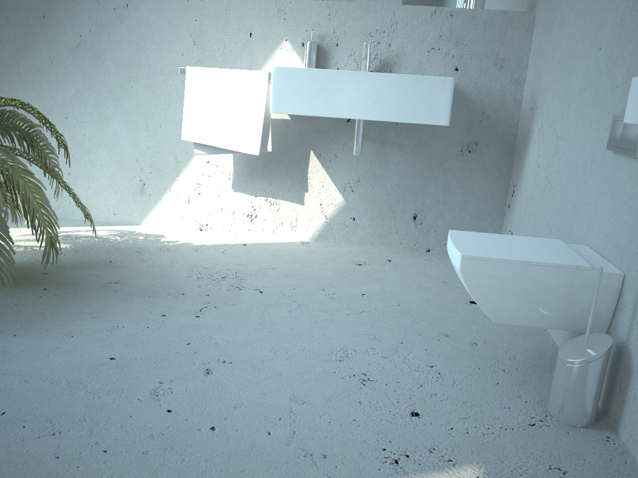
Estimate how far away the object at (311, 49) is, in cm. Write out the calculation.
Opposite edges: (312, 29), (310, 68)
Physical size ≈ 19.2 cm
Size in the image = √((312 - 310)² + (68 - 29)²) = 39 px
Focal length ≈ 550 px
Depth = focal length · physical size / size in the image = 550 · 19.2 / 39 = 270.8 cm
